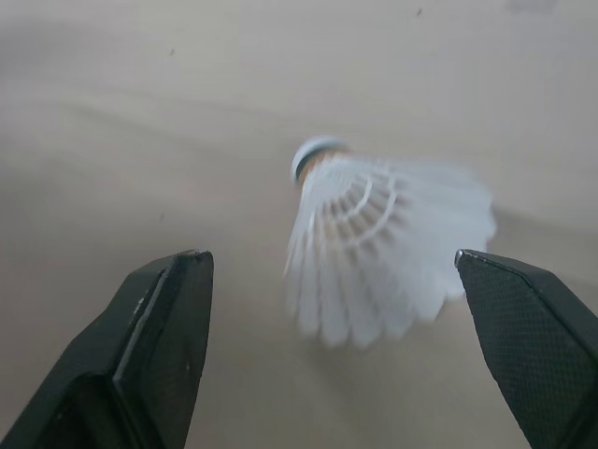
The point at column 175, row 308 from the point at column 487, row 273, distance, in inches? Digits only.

2.8

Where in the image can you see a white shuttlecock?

column 375, row 243

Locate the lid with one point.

Not visible.

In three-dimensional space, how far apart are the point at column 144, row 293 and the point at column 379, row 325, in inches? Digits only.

3.6

